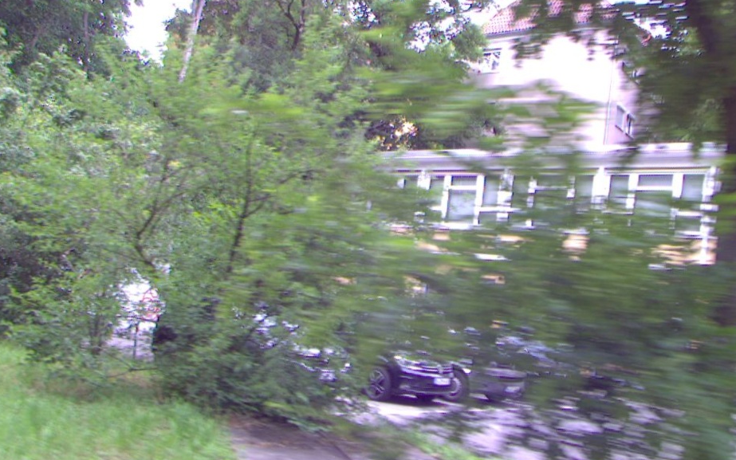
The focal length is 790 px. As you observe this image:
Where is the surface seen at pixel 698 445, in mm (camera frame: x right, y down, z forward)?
(996, 621, 2264)

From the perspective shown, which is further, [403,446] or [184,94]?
[184,94]

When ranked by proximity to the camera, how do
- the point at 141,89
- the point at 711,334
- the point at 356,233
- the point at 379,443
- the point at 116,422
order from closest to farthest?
the point at 711,334, the point at 356,233, the point at 116,422, the point at 379,443, the point at 141,89

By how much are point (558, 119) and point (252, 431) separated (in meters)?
6.57

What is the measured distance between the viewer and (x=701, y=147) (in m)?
4.86

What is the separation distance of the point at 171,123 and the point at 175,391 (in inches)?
122

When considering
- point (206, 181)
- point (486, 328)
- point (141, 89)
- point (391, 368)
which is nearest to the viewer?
point (391, 368)

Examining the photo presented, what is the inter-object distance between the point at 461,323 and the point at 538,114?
2.60 ft

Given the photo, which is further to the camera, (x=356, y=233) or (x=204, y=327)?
(x=204, y=327)

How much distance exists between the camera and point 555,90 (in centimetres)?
204

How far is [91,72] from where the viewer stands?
876cm

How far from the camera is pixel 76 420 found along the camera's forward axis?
709 centimetres

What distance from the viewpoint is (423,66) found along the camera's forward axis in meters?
2.44

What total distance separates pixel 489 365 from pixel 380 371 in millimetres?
839

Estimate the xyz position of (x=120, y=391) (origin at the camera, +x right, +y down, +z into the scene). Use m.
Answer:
(-2.79, 1.77, 8.99)

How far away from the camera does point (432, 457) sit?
8.30 meters

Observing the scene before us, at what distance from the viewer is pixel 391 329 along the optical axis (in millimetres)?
2459

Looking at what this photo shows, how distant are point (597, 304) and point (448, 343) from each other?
0.48 m

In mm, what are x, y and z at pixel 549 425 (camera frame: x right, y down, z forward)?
(644, 665, 2701)

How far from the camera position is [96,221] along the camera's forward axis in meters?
9.17

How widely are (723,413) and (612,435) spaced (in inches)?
20.2

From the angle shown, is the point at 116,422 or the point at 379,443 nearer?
the point at 116,422

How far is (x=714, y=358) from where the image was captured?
3059 millimetres
